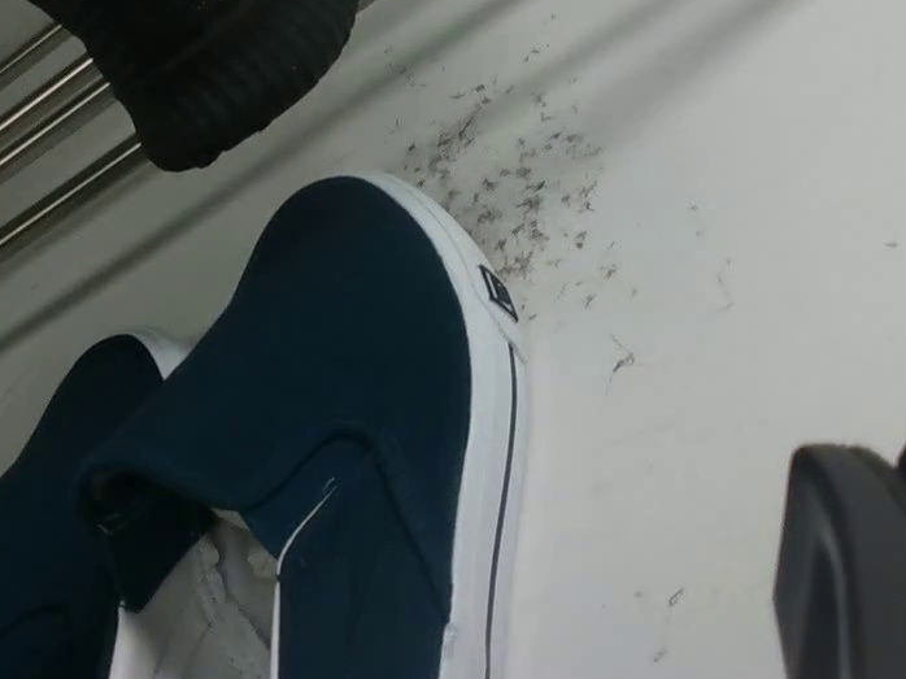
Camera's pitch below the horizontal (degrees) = 38
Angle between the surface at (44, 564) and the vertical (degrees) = 45
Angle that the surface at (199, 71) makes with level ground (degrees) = 69
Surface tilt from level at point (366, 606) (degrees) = 60
